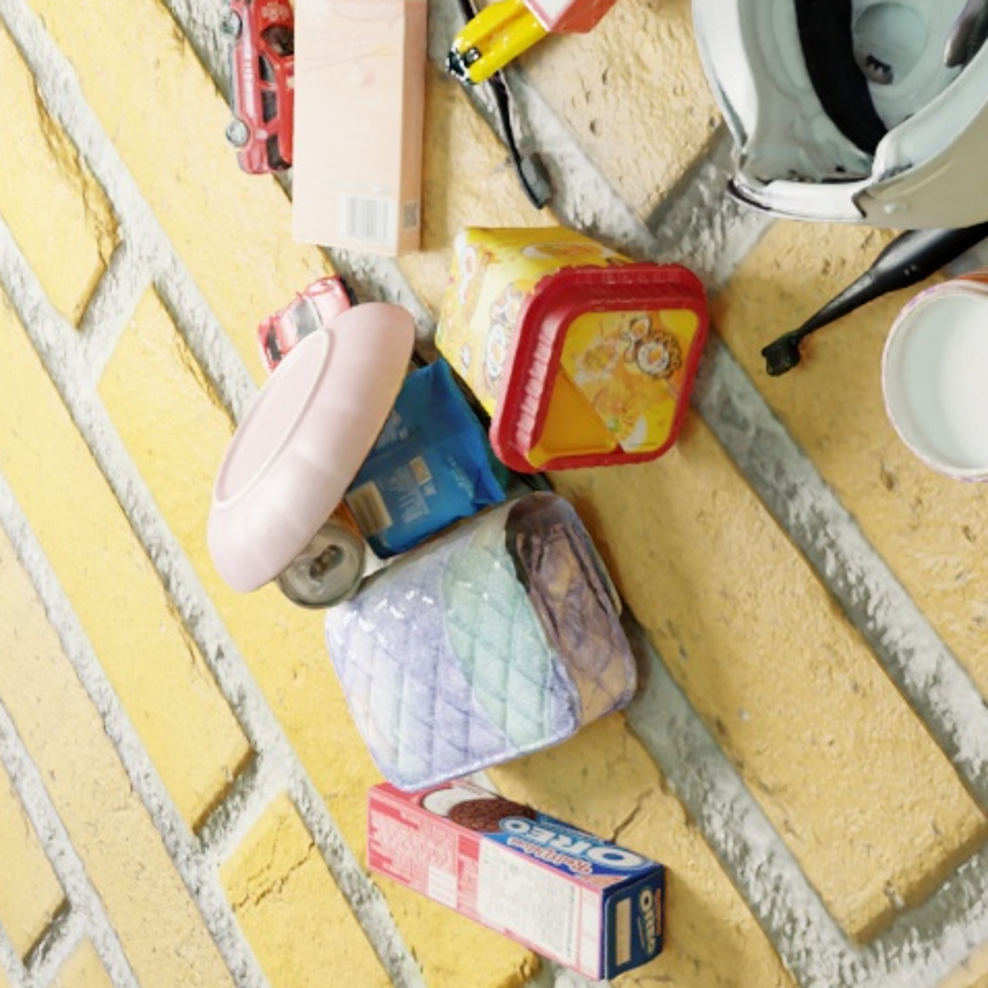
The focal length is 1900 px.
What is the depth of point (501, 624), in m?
1.069
